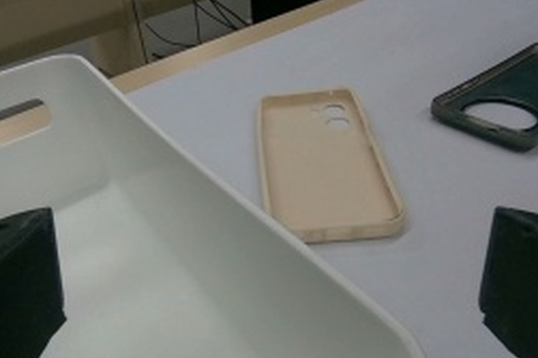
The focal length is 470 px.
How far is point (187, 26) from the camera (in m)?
2.137
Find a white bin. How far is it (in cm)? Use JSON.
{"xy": [221, 348], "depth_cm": 22.2}
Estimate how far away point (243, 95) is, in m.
0.432
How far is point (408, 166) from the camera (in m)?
0.322
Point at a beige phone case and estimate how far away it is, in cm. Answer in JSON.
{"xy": [329, 194], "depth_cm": 30.6}
